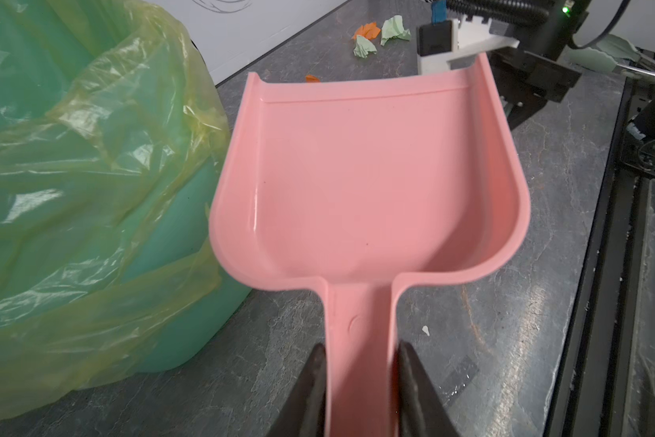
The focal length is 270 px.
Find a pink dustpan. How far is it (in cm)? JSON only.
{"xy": [371, 198], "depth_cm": 14.3}
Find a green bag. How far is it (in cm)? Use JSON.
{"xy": [107, 121], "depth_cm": 12.2}
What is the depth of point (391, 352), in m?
0.082
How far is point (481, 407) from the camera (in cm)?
27.2
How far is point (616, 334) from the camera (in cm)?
30.8
